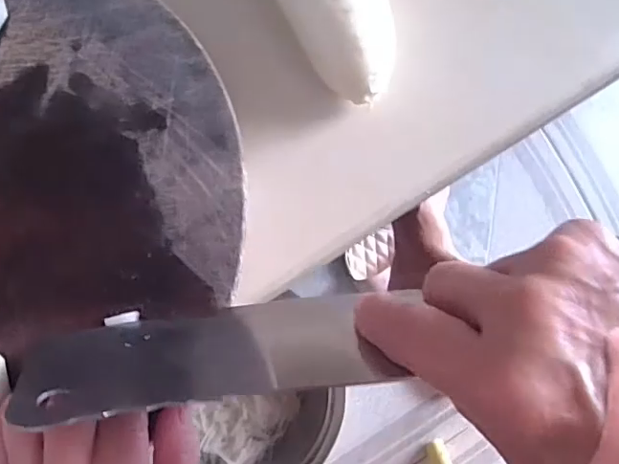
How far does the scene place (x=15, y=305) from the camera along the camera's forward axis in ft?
0.809

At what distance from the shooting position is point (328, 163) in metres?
0.306

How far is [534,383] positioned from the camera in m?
0.141

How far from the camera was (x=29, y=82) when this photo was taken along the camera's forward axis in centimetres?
25.8

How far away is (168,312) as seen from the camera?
250 mm

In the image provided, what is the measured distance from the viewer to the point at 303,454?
695 millimetres

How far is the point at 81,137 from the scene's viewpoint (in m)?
0.257

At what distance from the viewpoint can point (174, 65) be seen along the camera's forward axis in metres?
0.264

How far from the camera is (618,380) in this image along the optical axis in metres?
0.142
